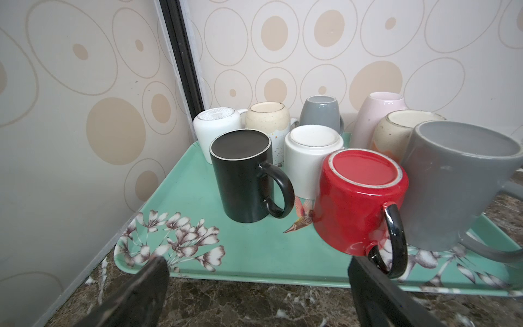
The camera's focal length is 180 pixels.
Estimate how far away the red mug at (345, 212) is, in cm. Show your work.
Real size ≈ 8.5 cm
Opposite edges: (314, 212), (398, 213)
Apparent size = √((398 − 314)² + (213 − 212)²) = 84 px
Distance from the camera = focal length × real size ÷ apparent size = 180 × 8.5 ÷ 84 = 18.2 cm
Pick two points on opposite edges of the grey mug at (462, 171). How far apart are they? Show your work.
Real size ≈ 12.3 cm
Opposite edges: (461, 244), (464, 123)
Apparent size = √((464 − 461)² + (244 − 123)²) = 121 px
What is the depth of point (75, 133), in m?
0.250
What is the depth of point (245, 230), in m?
0.245
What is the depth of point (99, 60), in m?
0.274
